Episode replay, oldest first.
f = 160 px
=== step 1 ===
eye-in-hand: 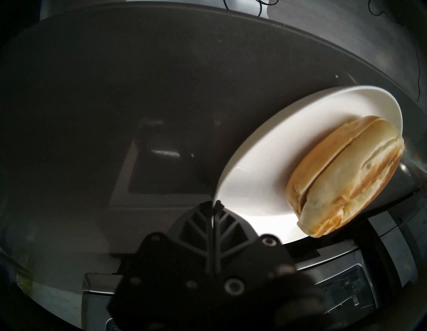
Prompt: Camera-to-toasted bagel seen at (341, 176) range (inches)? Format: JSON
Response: {"answer_in": 3.4}

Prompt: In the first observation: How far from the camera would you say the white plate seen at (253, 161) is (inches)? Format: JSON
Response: {"answer_in": 4.1}

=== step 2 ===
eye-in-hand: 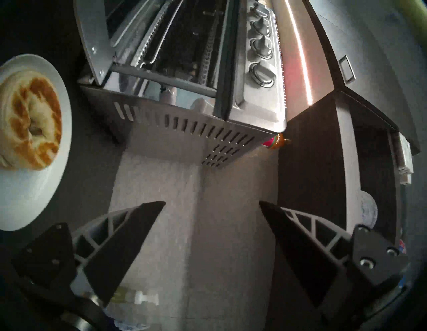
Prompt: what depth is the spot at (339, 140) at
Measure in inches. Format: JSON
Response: {"answer_in": 16.5}

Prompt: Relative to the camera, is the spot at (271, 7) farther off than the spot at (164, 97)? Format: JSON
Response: {"answer": true}

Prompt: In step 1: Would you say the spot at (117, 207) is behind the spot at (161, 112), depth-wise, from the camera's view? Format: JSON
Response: {"answer": true}

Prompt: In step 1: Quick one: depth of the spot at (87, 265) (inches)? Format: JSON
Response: {"answer_in": 7.6}

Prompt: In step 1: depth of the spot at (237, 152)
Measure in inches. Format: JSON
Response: {"answer_in": 4.0}

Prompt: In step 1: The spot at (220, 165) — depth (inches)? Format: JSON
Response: {"answer_in": 4.4}

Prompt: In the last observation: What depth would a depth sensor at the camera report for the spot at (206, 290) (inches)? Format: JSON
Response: {"answer_in": 19.1}

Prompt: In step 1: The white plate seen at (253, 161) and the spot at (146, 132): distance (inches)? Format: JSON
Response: {"answer_in": 2.6}

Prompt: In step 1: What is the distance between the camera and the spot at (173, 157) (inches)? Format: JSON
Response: {"answer_in": 4.0}

